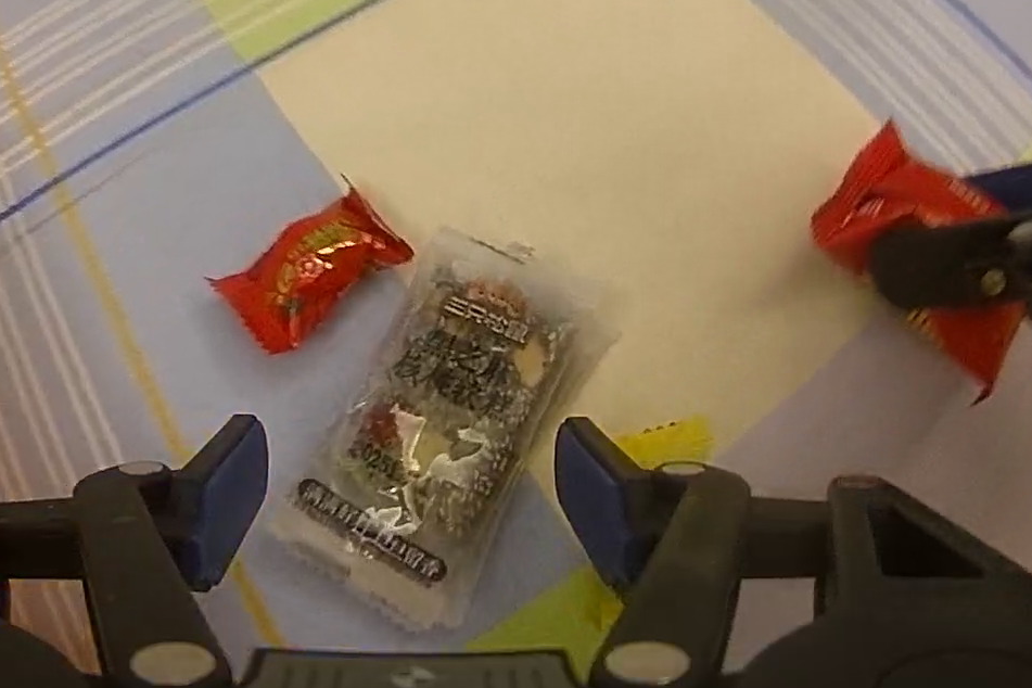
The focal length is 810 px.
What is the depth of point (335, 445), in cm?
17.1
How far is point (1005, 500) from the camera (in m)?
0.16
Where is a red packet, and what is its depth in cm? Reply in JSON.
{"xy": [887, 188], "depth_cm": 17.3}
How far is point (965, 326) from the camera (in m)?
0.16
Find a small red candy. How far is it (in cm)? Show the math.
Position in the image: (326, 251)
Endpoints: (243, 321), (379, 216)
Apparent size = sqrt((379 - 243)**2 + (321 - 216)**2) = 172 px
True size ~ 4.3 cm
Distance from the camera = focal length * true size / apparent size = 810 * 4.3 / 172 = 20.2 cm
